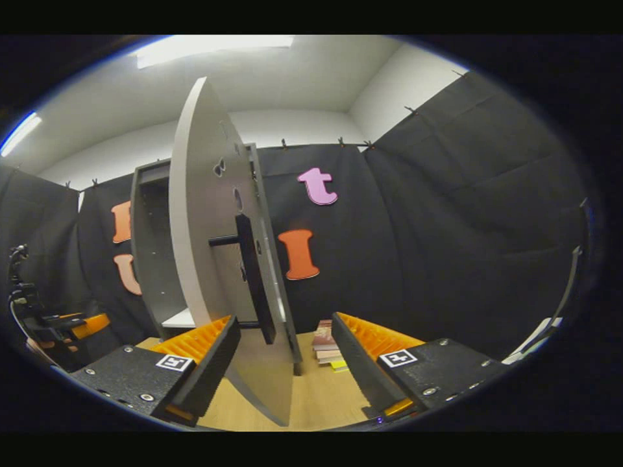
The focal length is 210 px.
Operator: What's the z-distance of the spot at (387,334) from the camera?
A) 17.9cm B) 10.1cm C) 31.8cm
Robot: B) 10.1cm
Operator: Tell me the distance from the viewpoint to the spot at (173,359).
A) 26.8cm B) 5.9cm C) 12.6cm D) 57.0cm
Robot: B) 5.9cm
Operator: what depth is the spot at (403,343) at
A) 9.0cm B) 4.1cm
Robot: A) 9.0cm
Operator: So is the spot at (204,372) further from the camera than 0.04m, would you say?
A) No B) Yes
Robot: B) Yes
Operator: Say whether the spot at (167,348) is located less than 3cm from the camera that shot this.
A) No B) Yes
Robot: A) No
